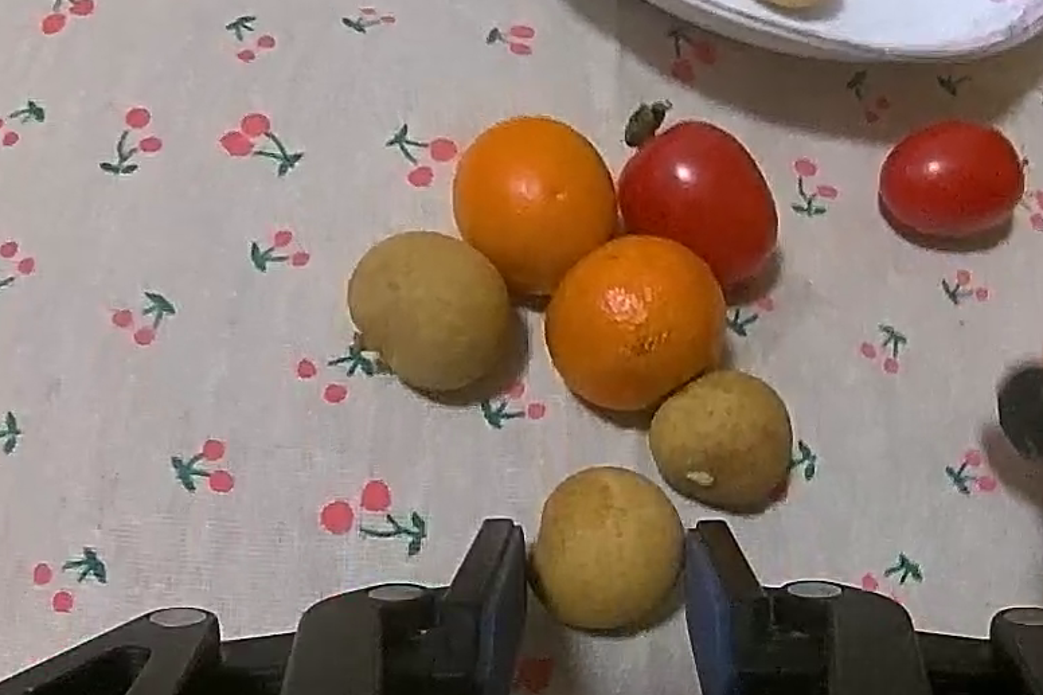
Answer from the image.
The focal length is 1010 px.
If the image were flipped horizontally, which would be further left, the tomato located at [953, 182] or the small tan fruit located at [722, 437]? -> the tomato
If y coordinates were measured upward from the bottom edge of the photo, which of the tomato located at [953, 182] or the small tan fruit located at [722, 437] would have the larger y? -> the tomato
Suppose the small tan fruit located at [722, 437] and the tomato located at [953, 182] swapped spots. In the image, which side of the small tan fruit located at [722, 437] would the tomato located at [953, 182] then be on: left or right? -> left
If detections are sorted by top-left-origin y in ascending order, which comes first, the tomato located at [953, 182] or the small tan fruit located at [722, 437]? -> the tomato
